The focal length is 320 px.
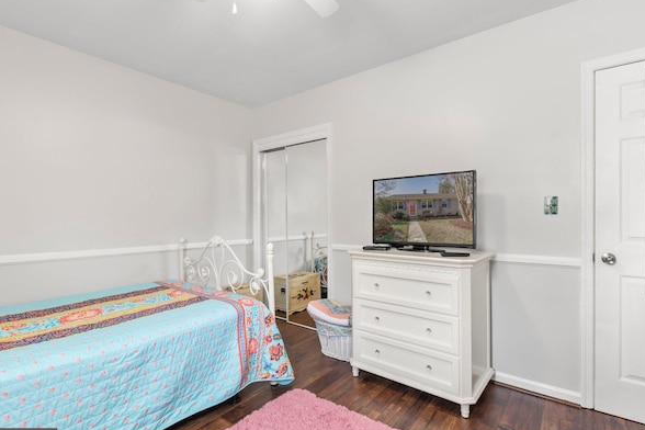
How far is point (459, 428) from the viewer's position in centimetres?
176

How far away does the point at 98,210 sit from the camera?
109 inches

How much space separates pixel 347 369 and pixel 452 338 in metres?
0.97

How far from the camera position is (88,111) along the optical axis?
2735 mm

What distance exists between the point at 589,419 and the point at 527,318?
609mm

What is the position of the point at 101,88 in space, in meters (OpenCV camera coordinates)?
(-1.89, -1.08, 2.80)

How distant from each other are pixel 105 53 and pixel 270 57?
134 centimetres

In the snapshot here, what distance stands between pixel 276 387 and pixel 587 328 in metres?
2.05

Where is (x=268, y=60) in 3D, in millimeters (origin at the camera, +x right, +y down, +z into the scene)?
(-464, -1332, 2782)

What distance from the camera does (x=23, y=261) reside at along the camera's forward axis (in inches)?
94.7

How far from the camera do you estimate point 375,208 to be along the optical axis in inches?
98.3

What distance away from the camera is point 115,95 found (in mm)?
2886

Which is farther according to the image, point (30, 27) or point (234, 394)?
point (30, 27)

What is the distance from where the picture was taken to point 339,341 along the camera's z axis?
2.63 meters

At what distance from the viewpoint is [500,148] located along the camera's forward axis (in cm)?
222

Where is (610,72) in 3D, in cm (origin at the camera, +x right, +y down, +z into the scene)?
(173, -85, 186)

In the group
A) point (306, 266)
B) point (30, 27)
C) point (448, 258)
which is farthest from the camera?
point (306, 266)

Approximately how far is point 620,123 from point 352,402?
7.74ft

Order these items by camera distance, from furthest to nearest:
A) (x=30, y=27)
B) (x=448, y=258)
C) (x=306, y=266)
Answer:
1. (x=306, y=266)
2. (x=30, y=27)
3. (x=448, y=258)

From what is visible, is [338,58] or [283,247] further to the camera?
[283,247]

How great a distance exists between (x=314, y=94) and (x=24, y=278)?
2882mm

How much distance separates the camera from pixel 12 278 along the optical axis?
7.78ft
